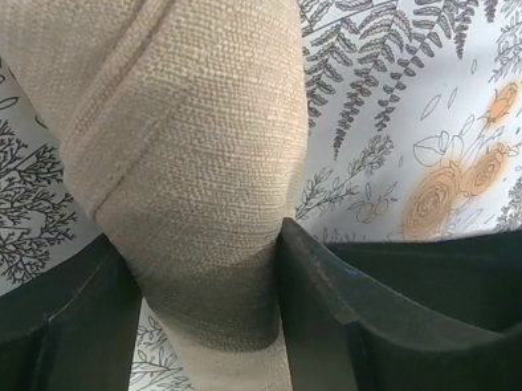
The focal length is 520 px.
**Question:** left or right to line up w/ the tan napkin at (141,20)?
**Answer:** left

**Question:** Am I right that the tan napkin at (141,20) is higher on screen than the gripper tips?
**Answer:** yes

